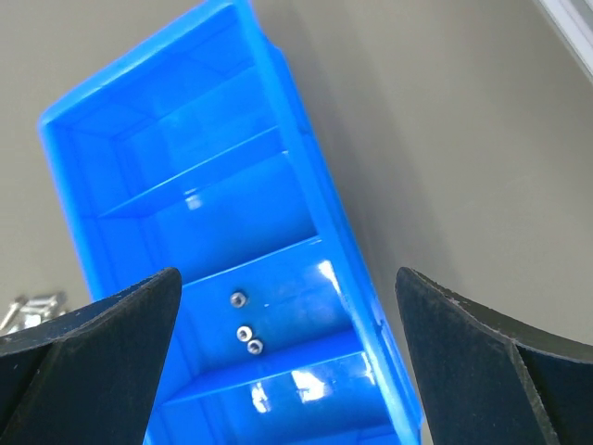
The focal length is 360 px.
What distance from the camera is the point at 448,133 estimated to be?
27.5 centimetres

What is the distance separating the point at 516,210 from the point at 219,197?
0.24m

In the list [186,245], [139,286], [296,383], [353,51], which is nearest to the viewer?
[139,286]

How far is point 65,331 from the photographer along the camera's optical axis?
0.08 meters

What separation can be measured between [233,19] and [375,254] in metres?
0.20

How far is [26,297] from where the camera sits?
0.42 meters

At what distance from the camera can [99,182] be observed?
1.035 ft

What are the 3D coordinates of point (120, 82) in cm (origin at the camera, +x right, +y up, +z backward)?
(-13.4, 10.9, -27.4)

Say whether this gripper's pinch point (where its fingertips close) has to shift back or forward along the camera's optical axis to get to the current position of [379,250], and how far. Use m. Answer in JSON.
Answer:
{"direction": "forward", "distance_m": 0.145}

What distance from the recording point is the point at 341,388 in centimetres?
30.4

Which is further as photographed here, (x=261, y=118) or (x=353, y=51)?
(x=261, y=118)

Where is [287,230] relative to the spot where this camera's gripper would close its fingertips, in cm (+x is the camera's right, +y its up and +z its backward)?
(-0.4, 1.6, -16.5)

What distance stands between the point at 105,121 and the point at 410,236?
279mm

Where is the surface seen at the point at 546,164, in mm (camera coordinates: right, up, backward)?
(179, 44, -256)

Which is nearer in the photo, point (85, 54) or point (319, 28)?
point (319, 28)

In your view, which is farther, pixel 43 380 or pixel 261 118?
pixel 261 118

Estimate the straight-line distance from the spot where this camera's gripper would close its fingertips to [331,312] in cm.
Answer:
16.7

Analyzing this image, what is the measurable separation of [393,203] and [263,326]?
0.509 feet

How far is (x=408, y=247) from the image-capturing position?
0.29m

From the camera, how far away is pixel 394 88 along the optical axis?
0.940 feet

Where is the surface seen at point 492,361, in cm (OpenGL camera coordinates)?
(4.2, -2.9, -7.7)

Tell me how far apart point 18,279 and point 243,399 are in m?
0.31

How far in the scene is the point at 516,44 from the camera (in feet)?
0.85

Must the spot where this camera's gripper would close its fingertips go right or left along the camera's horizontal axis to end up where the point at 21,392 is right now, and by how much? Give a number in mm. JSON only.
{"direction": "left", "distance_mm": 45}

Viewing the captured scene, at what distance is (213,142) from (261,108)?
0.06m

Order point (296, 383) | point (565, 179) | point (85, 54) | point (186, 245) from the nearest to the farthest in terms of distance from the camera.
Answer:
point (565, 179)
point (296, 383)
point (186, 245)
point (85, 54)

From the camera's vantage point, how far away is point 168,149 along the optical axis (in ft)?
1.15
